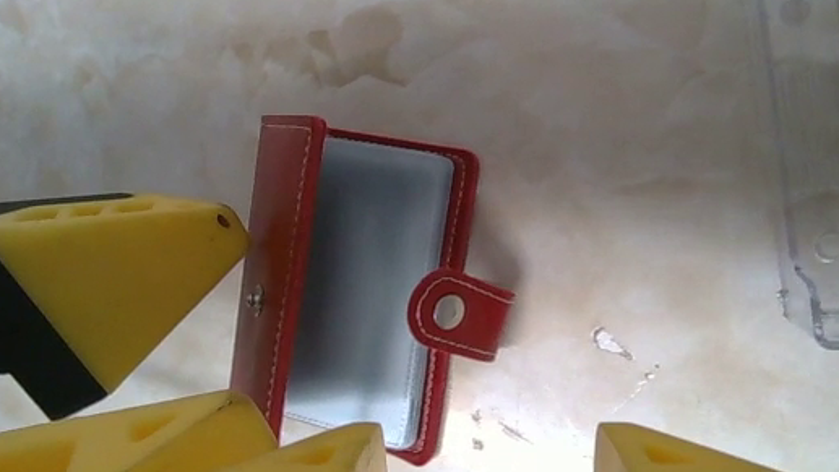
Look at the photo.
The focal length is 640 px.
Of two statements, 'the red cover seen at (292,140) is left of the centre' and 'the red cover seen at (292,140) is right of the centre', which is true, the first or the second? Answer: The first
With pixel columns counted from the left edge, is the centre column minus the red cover seen at (292,140)'s column positive or negative? Answer: Positive
